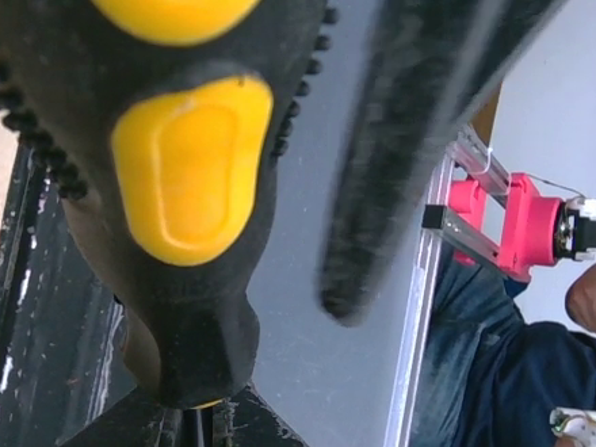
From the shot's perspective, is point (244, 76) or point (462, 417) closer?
point (244, 76)

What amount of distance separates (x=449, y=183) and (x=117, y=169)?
0.77 m

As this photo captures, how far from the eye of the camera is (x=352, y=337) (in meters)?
0.59

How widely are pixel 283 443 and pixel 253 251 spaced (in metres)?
0.03

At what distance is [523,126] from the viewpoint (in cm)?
234.1

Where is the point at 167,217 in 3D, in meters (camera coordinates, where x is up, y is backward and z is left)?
(0.001, -0.060, 0.014)

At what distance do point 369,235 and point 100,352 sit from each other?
0.985 feet

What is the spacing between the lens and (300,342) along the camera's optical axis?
50.9cm

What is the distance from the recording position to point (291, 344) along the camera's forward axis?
1.634ft

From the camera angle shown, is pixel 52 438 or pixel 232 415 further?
pixel 52 438

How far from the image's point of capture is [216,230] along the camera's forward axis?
0.209 feet

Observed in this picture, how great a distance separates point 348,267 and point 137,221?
0.076 ft

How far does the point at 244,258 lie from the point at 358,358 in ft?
1.83

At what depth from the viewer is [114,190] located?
57 millimetres

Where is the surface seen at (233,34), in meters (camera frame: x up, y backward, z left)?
(0.016, -0.049, 0.006)

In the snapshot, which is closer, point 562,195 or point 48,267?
point 48,267

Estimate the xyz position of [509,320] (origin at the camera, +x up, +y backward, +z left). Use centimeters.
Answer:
(-18.2, -111.8, -39.1)

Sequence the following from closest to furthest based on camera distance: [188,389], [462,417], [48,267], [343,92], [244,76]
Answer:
[244,76], [188,389], [48,267], [343,92], [462,417]

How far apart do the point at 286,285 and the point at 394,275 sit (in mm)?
223

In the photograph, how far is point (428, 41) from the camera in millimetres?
53

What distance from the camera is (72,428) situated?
0.31 metres

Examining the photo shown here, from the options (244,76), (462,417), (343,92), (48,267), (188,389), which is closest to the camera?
(244,76)

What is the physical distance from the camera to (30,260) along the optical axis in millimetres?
287
